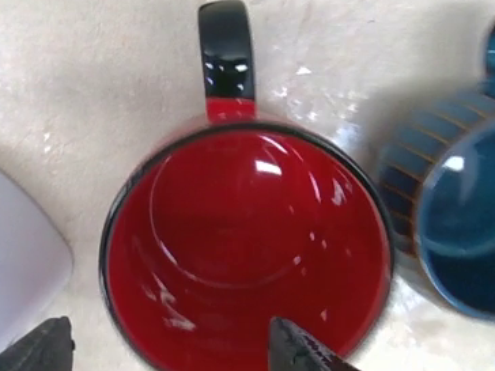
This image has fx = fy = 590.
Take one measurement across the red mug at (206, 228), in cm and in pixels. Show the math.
Physical span: about 7.9 cm
Edge pixels: (106, 301), (328, 142)
Span in the image = sqrt((328 - 106)^2 + (301 - 142)^2) = 273 px
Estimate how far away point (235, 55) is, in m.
0.164
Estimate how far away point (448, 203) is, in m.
0.249
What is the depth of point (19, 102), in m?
0.247
